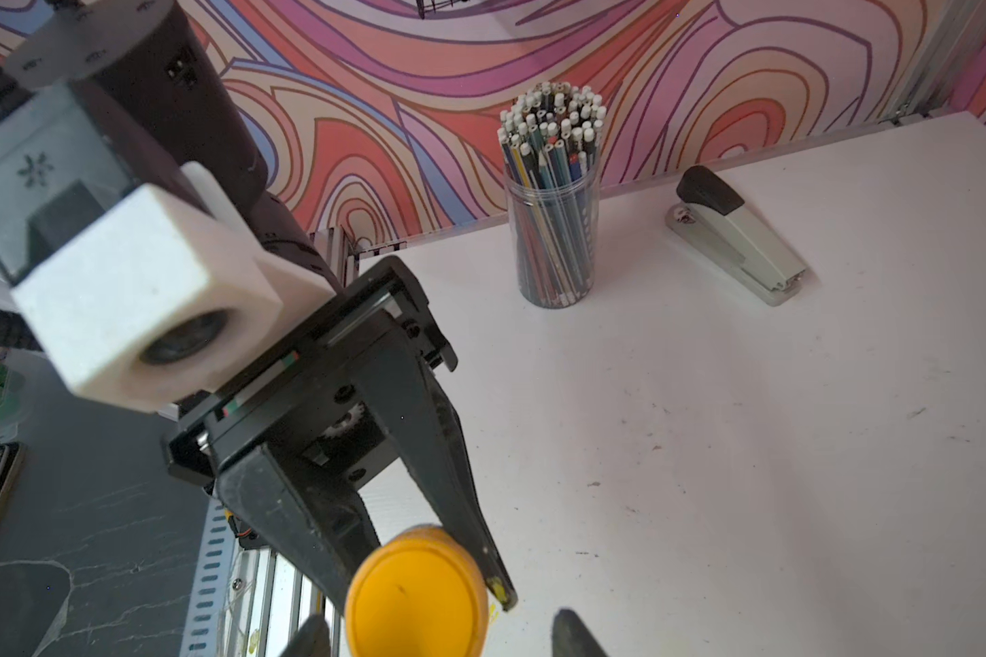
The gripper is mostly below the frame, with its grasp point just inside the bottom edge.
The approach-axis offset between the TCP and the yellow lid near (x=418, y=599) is 0.011 m.
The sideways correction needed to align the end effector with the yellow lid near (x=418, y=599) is 0.007 m left.
